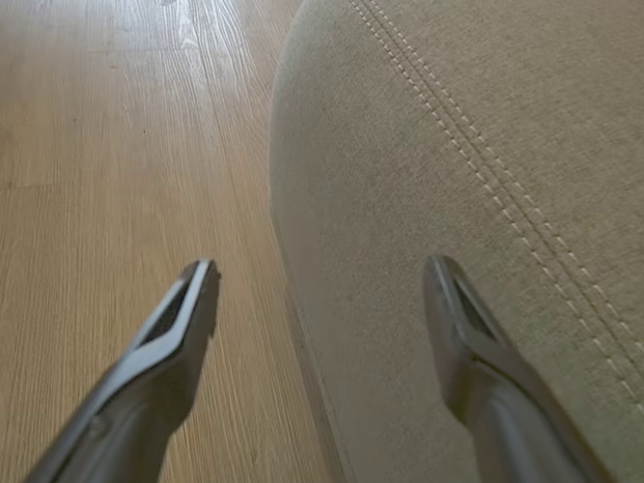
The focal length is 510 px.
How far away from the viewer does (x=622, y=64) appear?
0.19 m

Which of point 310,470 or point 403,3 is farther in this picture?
point 310,470

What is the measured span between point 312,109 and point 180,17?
2.344ft

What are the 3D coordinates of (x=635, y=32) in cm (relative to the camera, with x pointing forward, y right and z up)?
(20.4, 12.9, 8.6)

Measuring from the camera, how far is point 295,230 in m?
0.34

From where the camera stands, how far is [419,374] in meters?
0.20

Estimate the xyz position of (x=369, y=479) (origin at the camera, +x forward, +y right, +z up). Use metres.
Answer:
(0.268, 0.023, -0.117)

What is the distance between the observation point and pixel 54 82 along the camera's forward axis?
0.72 meters

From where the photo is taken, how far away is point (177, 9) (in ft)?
2.90

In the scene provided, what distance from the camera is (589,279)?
14.5cm

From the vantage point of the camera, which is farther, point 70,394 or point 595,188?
point 70,394

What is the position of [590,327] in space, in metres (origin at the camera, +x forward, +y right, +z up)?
(0.140, 0.071, -0.023)

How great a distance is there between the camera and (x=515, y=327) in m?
0.15

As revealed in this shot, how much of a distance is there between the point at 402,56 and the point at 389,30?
21 mm

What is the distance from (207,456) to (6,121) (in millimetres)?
518

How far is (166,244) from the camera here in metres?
0.56

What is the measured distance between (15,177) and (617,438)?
657 millimetres

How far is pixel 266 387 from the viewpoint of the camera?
0.47m

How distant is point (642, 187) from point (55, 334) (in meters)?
0.49

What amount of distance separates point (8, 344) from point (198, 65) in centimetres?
49.0

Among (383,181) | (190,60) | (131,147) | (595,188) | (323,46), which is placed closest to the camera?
(595,188)

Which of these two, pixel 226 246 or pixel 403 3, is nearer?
pixel 403 3

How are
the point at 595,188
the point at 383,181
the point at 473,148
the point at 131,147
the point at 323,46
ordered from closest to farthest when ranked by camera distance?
the point at 595,188
the point at 473,148
the point at 383,181
the point at 323,46
the point at 131,147
